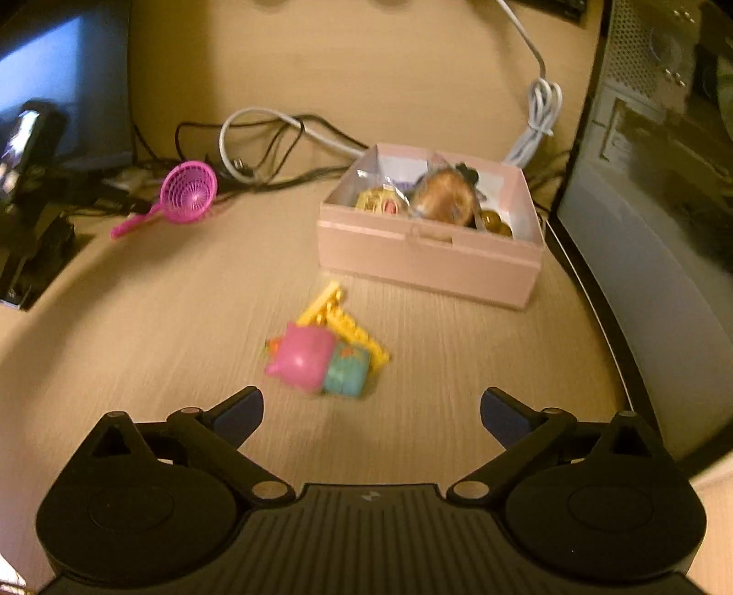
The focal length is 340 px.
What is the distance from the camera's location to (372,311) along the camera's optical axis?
11.67 inches

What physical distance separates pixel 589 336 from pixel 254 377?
307mm

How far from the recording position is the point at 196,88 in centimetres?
38.2

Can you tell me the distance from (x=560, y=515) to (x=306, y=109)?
1.629 ft

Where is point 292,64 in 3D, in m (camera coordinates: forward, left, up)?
(0.363, 0.109, 0.332)

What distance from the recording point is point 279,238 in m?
0.358

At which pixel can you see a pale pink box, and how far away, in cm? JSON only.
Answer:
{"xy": [431, 261], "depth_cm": 29.6}

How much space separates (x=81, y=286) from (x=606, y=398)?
0.550 meters

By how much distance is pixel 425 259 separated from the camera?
0.297 meters

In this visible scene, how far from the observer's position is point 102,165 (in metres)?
0.328

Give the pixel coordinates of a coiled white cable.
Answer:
(541, 115)

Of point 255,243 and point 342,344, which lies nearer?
point 342,344

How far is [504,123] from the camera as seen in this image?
0.382 m

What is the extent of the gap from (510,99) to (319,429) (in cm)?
43.5

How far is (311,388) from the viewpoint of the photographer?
226mm

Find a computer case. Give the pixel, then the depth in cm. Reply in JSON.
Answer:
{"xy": [664, 229], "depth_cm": 18.4}

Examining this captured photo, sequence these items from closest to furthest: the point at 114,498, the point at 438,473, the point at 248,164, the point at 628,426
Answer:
the point at 114,498, the point at 628,426, the point at 438,473, the point at 248,164

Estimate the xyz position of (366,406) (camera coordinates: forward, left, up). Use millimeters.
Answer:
(233, 5, -64)

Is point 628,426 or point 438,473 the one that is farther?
point 438,473

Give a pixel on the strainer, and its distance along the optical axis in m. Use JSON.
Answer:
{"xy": [190, 192], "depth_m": 0.377}

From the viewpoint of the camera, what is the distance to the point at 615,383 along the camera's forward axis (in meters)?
0.256
